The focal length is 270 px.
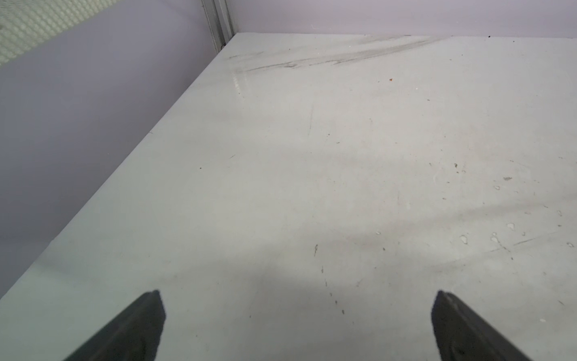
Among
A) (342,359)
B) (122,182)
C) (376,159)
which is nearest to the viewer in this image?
(342,359)

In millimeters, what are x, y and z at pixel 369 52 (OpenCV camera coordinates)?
(104, -154, 335)

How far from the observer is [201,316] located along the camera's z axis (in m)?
0.17

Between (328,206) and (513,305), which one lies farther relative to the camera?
(328,206)

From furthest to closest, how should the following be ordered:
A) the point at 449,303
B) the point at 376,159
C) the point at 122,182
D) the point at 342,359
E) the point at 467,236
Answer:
1. the point at 122,182
2. the point at 376,159
3. the point at 467,236
4. the point at 342,359
5. the point at 449,303

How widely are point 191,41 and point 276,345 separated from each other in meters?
0.38

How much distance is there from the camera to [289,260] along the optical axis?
0.614ft

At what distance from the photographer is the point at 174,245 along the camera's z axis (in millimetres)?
208

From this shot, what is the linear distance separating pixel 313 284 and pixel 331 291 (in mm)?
12

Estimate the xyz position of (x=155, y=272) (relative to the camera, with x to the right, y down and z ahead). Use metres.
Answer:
(-0.090, 0.057, 0.197)

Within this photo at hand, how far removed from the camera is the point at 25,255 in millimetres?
243

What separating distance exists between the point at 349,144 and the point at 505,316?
15.0cm

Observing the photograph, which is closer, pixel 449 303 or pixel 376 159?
pixel 449 303

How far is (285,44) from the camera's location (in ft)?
1.25

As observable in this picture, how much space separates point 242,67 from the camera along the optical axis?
357 millimetres

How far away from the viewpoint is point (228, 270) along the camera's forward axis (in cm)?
19.0

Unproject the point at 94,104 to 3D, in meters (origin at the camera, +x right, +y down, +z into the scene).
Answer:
(-0.196, -0.073, 0.281)

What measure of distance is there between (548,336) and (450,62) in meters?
0.26

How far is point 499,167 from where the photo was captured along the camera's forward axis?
205 mm

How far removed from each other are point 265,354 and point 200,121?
8.61 inches

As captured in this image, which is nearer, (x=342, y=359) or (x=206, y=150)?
(x=342, y=359)

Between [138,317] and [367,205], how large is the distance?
156 millimetres

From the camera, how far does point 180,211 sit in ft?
0.74
